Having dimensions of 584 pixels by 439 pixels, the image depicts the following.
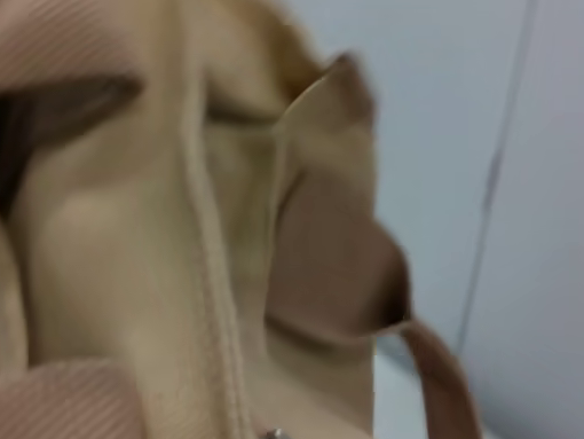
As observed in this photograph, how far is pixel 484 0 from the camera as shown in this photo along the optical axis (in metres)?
0.62

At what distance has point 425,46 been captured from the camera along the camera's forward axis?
26.79 inches

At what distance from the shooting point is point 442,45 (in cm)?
66.4

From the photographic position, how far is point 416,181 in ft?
2.31

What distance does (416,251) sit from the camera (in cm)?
71.8

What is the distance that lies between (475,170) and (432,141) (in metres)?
0.06

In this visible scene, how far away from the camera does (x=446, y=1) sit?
25.81 inches

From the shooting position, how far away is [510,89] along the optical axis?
616 mm

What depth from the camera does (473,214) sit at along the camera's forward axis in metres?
0.65

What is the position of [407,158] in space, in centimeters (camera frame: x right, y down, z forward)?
(11.8, -6.2, 71.1)

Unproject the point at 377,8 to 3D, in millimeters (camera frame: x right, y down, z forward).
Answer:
(89, -219, 728)

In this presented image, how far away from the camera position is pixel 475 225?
25.70 inches

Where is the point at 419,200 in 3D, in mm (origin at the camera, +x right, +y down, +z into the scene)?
(129, -20, 701)
